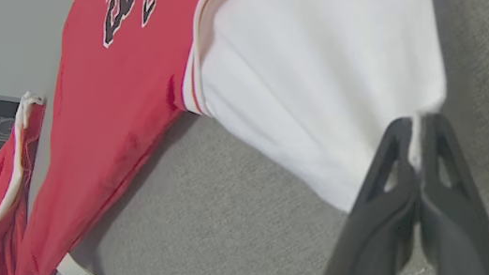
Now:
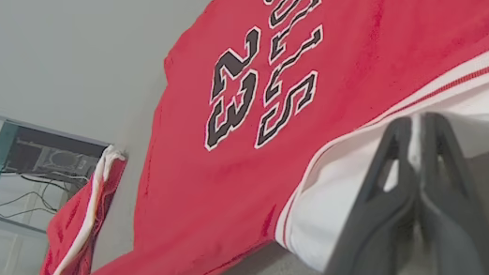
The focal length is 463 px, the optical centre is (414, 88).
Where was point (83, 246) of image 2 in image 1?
[16, 197]
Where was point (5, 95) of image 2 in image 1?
out of view
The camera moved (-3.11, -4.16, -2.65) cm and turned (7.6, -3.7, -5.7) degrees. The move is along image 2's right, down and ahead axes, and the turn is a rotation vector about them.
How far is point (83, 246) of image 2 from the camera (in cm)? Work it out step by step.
Same point in image 1: (16, 197)
Lens distortion: too large to triangulate
Depth ≈ 52.9 cm
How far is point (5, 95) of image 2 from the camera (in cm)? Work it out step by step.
Same point in image 1: out of view, so can't triangulate
Depth ≈ 103.3 cm
